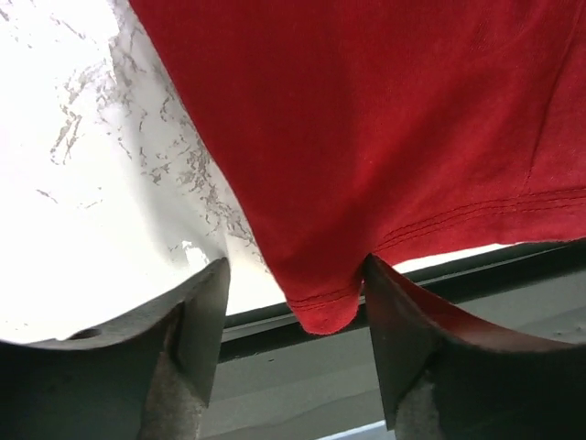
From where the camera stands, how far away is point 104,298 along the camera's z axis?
14.8 centimetres

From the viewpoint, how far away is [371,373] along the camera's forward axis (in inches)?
8.74

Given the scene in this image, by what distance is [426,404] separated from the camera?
0.074 meters

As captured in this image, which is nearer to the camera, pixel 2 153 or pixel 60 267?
pixel 2 153

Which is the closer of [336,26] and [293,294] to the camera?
[336,26]

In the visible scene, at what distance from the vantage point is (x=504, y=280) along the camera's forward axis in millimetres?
204

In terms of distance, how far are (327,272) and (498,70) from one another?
9.0cm

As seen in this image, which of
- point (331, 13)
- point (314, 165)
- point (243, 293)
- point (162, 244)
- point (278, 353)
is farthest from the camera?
point (278, 353)

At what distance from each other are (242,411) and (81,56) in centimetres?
20.0

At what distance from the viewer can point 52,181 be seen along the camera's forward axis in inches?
4.53

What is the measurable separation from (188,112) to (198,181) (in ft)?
0.090

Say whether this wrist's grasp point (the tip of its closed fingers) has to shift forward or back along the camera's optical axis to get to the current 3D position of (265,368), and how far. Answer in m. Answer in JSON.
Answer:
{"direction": "forward", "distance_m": 0.047}

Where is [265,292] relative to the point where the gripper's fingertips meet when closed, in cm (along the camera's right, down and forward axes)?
(-1.4, 1.4, 1.7)

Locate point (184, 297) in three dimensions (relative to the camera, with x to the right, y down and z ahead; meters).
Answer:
(-0.031, 0.021, 0.098)

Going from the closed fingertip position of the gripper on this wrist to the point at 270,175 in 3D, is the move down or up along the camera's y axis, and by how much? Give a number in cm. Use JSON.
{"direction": "up", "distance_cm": 3.3}

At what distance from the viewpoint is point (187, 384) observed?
9.2 cm

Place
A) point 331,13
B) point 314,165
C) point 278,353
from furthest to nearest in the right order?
point 278,353
point 314,165
point 331,13

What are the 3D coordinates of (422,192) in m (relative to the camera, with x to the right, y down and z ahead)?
(0.046, -0.011, 0.133)

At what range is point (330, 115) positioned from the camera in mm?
108

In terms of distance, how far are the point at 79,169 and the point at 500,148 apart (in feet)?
0.480

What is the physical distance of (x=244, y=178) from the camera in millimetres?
117

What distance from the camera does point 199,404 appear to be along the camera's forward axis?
103 mm

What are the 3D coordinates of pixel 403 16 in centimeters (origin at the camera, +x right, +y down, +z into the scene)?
(2.9, -5.6, 9.7)

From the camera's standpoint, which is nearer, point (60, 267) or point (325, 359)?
point (60, 267)

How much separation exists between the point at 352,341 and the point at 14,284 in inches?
6.21

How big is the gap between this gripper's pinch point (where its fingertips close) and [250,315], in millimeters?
42

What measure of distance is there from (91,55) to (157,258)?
0.075 metres
